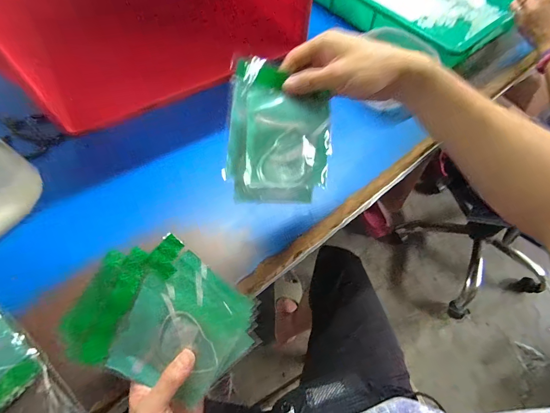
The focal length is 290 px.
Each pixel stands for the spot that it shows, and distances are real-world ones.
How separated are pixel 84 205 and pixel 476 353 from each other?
1.28m

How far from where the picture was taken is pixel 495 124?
0.29 m

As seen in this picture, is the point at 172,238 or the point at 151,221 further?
the point at 151,221

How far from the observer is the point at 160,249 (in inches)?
11.85

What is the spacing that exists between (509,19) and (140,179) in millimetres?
872

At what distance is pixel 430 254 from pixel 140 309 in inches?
46.71

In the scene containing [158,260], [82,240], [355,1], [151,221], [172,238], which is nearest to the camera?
[158,260]

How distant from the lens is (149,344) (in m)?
0.30

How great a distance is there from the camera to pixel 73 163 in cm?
52.7

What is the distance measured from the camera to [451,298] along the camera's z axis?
1.10 m

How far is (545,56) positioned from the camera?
0.56 metres

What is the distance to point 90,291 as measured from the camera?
0.28 metres

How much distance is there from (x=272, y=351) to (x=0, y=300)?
2.714ft

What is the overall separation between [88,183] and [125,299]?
0.35 metres

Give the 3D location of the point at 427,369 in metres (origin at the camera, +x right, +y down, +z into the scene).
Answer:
(0.518, 0.554, 0.979)

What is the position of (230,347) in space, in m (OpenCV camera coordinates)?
(-0.046, 0.144, 0.294)

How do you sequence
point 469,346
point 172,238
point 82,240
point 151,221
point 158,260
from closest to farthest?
point 158,260 → point 172,238 → point 82,240 → point 151,221 → point 469,346

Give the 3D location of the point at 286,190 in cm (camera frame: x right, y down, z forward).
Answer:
(1.3, -2.0, 34.4)

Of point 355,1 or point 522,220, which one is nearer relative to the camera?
point 522,220

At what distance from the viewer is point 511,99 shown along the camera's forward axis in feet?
2.39

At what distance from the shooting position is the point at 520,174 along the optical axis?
29.1 cm

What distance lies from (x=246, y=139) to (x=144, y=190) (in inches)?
14.97

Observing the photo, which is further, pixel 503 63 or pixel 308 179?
pixel 503 63
